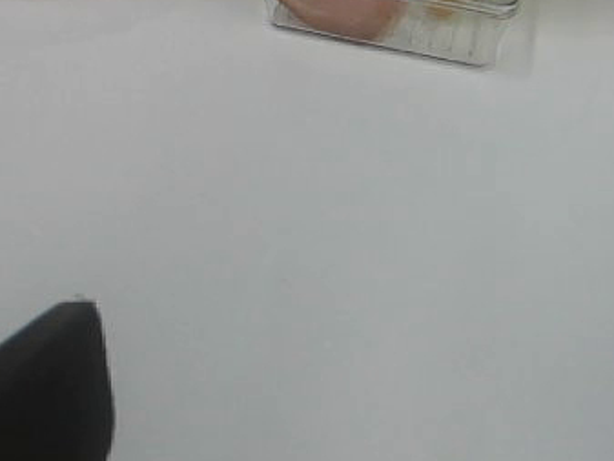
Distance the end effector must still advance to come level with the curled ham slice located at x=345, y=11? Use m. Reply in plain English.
Measured along the approach axis, the fingertips are short of the curled ham slice located at x=345, y=11 by 0.352m.

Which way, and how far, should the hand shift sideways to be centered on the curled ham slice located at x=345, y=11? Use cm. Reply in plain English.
With respect to the gripper tips, the lateral displacement of the curled ham slice located at x=345, y=11 is 2.5cm left.

